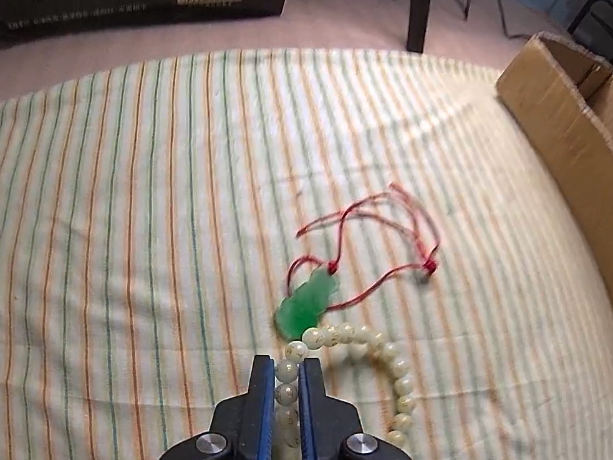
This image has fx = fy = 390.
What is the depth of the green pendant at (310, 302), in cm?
15.9
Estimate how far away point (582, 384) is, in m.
0.161
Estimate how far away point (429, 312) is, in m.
0.162
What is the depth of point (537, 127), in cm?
21.8
